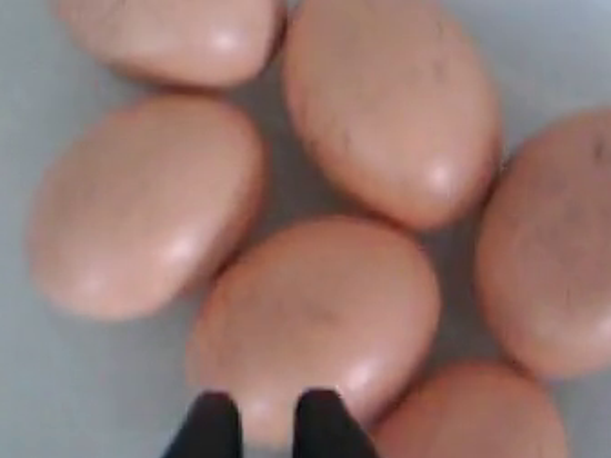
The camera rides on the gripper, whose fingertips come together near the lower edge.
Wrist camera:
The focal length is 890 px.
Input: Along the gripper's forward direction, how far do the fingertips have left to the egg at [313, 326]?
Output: Roughly 5.5cm.
